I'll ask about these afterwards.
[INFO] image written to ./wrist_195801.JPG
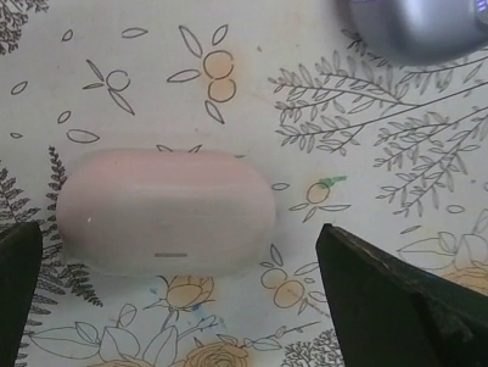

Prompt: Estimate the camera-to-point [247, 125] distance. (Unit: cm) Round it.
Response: 16 cm

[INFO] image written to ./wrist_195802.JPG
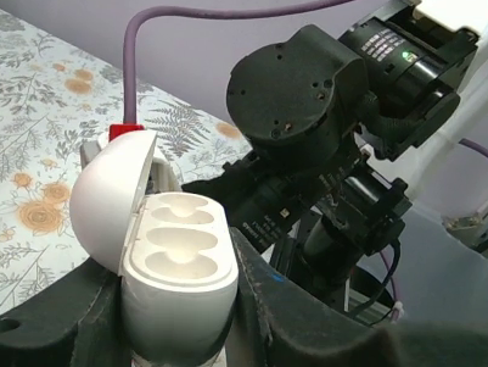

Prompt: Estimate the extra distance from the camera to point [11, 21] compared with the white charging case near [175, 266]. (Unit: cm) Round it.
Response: 65 cm

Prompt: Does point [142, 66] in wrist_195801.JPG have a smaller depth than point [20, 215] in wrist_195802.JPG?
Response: Yes

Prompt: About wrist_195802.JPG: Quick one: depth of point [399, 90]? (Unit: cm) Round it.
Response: 30 cm

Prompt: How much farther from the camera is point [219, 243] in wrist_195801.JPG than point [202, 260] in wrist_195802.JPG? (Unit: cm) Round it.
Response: 5 cm

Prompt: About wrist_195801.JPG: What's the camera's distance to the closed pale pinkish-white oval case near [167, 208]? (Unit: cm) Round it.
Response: 14 cm

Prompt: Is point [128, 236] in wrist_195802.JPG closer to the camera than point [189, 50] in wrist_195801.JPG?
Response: Yes

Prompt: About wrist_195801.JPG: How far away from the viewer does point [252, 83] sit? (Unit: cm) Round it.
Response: 15 cm

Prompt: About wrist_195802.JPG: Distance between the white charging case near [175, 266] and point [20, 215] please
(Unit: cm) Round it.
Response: 41 cm

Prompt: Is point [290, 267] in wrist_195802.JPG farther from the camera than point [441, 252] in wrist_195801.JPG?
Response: Yes

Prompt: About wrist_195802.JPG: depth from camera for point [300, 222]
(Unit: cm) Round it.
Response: 62 cm

